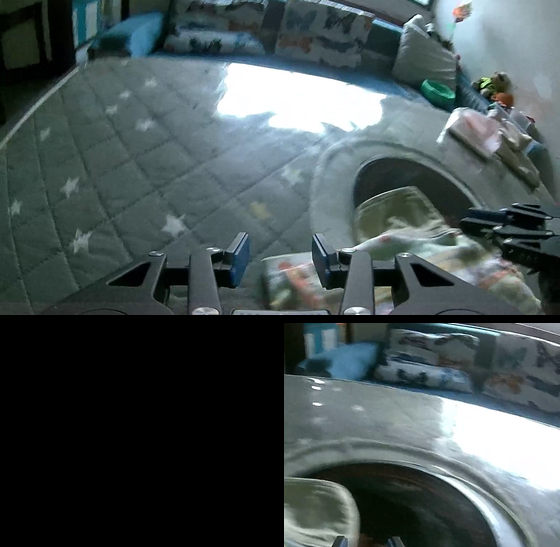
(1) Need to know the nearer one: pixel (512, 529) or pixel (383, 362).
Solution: Pixel (512, 529).
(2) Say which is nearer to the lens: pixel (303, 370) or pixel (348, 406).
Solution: Pixel (348, 406).
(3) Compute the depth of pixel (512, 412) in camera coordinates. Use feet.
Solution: 4.5 feet.
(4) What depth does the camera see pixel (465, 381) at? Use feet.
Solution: 5.2 feet.
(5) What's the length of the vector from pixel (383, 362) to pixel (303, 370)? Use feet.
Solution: 1.8 feet.
